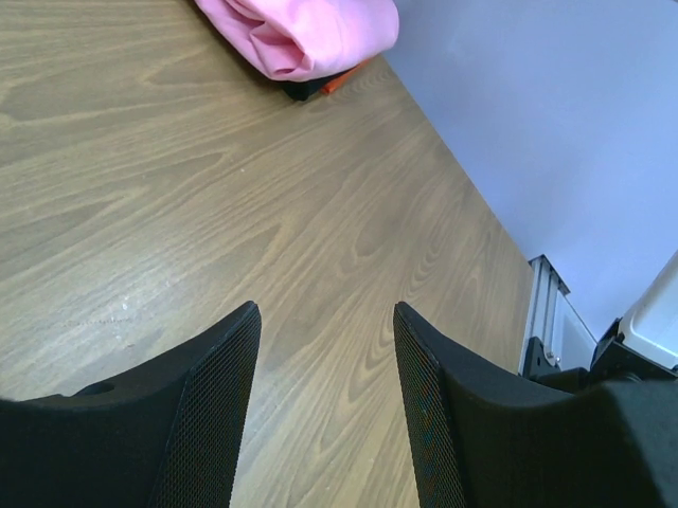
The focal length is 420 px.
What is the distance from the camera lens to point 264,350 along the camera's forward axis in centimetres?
28.2

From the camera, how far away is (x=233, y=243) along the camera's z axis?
30.1 centimetres

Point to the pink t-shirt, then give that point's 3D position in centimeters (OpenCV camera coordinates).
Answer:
(307, 32), at (-3.2, -21.2, 38.3)

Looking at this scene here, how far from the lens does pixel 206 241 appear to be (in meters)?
0.286

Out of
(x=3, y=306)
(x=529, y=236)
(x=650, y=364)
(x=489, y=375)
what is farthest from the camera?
(x=529, y=236)

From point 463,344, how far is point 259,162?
0.292m

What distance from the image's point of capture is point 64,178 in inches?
9.35

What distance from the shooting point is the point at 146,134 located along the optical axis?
0.289 meters

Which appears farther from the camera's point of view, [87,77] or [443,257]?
[443,257]

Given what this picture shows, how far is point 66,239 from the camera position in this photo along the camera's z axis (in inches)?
8.84

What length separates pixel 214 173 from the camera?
317 millimetres

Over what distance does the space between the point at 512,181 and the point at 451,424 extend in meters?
0.688

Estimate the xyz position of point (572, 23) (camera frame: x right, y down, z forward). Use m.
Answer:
(0.314, -0.322, 0.559)

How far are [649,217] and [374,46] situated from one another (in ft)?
1.648

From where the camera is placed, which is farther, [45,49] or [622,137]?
[622,137]

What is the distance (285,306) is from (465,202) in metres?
0.419

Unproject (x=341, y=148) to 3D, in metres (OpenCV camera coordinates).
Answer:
(-0.001, -0.122, 0.456)

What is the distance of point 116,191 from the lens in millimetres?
256
